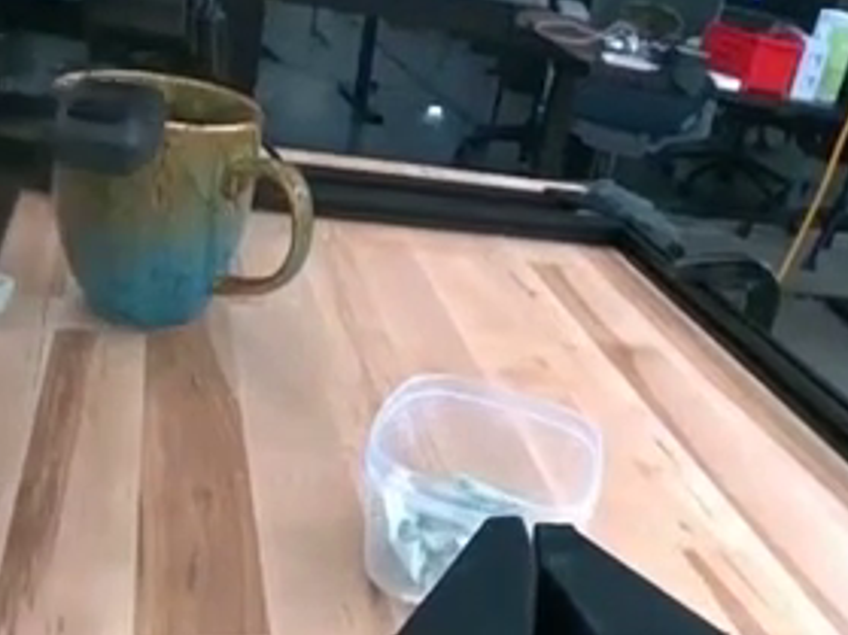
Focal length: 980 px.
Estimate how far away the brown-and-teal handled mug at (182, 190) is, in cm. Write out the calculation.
Real size ~ 12.8 cm
Edge pixels: (182, 80), (182, 323)
Size in the image = 323 - 80 = 243 px
Depth = focal length * real size / size in the image = 980 * 12.8 / 243 = 51.6 cm
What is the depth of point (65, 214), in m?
0.485
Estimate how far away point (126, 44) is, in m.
0.625
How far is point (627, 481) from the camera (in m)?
0.467
